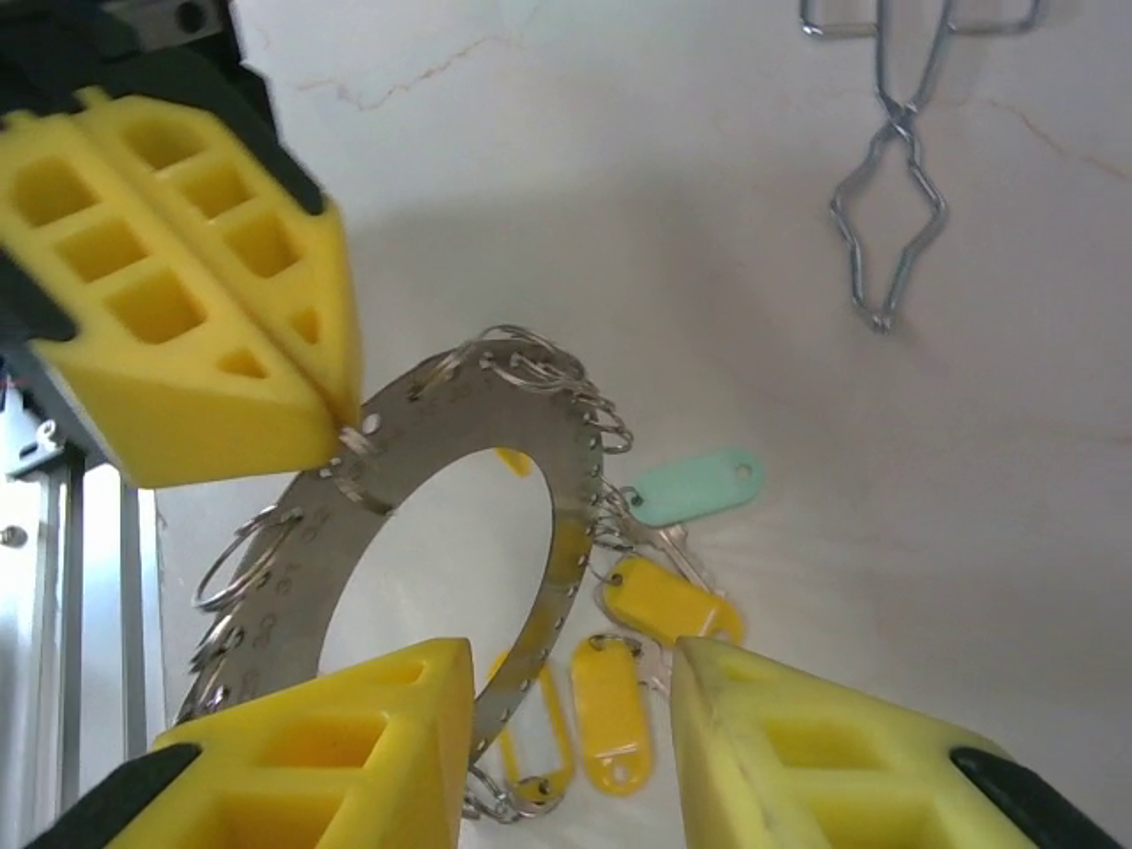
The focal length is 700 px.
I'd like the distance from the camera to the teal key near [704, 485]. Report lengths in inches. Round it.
around 10 inches
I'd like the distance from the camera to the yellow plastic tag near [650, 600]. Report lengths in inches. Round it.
around 9 inches
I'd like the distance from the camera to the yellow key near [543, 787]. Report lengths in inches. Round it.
around 9 inches
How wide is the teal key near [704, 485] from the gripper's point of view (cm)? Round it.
around 2 centimeters
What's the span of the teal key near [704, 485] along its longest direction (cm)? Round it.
around 5 centimeters
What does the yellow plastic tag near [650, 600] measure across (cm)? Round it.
around 2 centimeters
